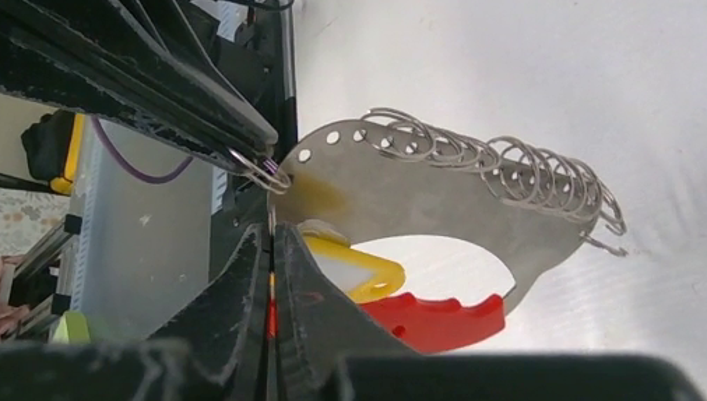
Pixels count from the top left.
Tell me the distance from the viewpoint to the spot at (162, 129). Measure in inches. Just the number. 5.8
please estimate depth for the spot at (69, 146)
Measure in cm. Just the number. 244.2
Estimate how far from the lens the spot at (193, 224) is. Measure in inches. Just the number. 23.6
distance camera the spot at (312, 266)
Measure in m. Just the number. 0.112
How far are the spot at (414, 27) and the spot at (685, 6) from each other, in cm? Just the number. 17.9
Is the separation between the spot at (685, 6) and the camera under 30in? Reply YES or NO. YES.
